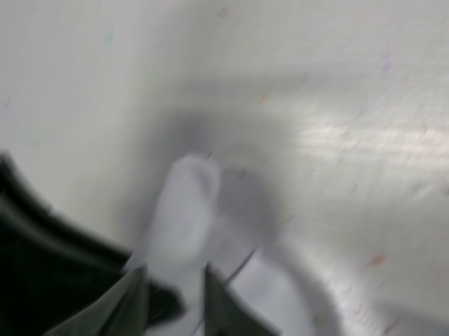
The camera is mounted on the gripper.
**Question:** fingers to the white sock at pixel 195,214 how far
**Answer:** 4.4 centimetres

